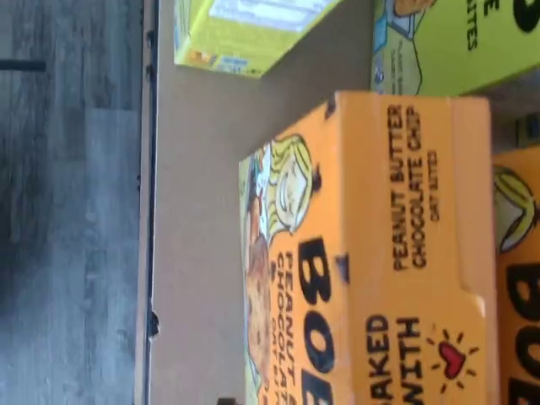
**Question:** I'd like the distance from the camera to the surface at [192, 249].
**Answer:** 0.28 metres

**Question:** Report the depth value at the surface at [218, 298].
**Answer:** 0.28 metres

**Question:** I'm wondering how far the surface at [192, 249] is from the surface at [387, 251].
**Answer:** 0.16 metres

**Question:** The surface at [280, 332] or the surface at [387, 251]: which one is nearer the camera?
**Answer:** the surface at [387, 251]

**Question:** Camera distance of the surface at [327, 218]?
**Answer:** 0.15 metres

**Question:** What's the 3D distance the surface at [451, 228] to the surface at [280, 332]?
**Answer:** 0.08 metres

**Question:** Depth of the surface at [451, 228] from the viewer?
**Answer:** 0.15 metres

